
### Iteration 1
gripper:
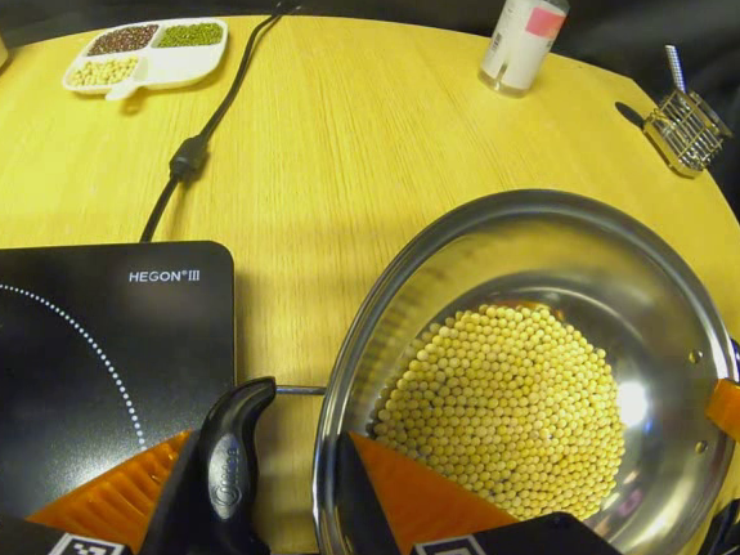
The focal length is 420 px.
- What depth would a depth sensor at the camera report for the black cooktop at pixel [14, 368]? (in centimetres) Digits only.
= 12.7
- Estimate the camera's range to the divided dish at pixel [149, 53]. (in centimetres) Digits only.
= 30.4
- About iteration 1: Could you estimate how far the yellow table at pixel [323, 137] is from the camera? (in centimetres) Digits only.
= 29.5

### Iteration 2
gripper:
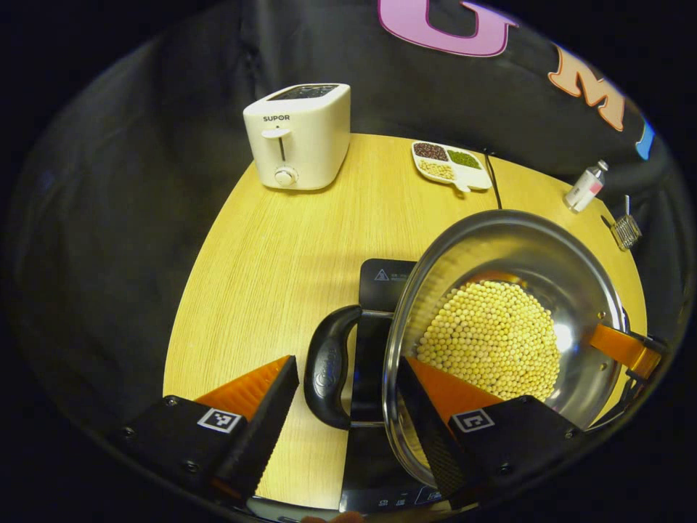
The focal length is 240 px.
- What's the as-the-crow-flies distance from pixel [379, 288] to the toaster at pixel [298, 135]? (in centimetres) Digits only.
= 22.5

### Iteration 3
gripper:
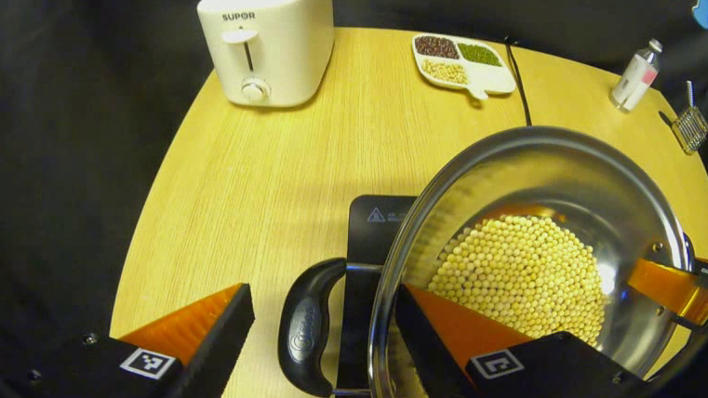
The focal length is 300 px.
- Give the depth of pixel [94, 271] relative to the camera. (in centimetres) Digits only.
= 24.9
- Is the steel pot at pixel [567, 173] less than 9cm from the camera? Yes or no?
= no
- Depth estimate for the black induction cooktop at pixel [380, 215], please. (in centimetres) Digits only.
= 23.2
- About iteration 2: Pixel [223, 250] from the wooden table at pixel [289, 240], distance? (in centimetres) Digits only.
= 9.6
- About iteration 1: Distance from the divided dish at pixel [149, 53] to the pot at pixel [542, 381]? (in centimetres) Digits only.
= 44.7

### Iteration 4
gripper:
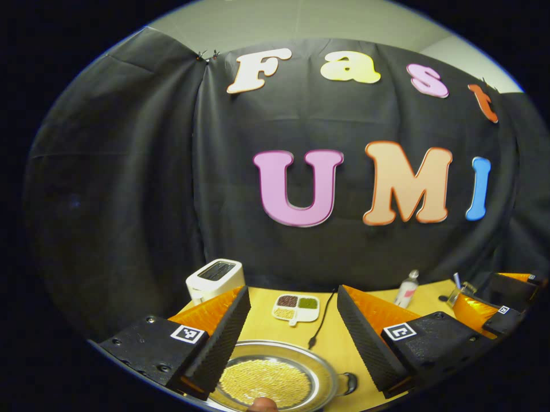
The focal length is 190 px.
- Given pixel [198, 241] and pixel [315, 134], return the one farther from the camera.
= pixel [198, 241]
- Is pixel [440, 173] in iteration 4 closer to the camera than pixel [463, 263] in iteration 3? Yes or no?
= no
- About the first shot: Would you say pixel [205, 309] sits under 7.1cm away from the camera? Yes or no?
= no
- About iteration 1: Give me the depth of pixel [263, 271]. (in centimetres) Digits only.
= 22.9
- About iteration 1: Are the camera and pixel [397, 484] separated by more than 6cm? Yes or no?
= yes
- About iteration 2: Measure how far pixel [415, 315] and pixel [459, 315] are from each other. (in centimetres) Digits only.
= 5.2
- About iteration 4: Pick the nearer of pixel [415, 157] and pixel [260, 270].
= pixel [415, 157]
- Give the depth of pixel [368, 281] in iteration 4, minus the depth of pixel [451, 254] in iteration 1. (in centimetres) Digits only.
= 40.2
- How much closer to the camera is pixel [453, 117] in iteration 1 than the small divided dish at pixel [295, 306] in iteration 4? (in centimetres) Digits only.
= 19.9
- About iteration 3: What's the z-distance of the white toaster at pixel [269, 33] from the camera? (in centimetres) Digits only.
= 23.6
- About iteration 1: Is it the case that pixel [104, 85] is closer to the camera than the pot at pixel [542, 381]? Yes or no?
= no
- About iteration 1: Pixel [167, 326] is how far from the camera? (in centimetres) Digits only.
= 15.6
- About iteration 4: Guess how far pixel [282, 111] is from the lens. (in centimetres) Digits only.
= 60.0
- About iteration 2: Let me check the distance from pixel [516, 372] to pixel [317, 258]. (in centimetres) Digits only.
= 26.4
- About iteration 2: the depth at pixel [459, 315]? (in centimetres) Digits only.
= 18.2
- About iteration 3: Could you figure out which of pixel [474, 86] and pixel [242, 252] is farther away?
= pixel [474, 86]
